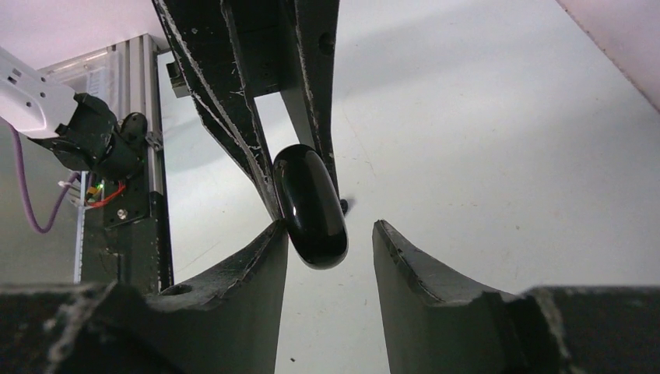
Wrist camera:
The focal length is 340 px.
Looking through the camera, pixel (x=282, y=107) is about 554 mm away.
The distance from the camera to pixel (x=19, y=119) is 371 mm.
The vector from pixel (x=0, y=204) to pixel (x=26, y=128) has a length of 284 mm.
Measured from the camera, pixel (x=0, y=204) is 556 mm away.
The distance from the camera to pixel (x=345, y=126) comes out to 519 mm.
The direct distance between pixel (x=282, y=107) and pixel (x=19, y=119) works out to 330 mm.
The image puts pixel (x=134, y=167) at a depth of 519 mm.
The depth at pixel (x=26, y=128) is 383 mm.
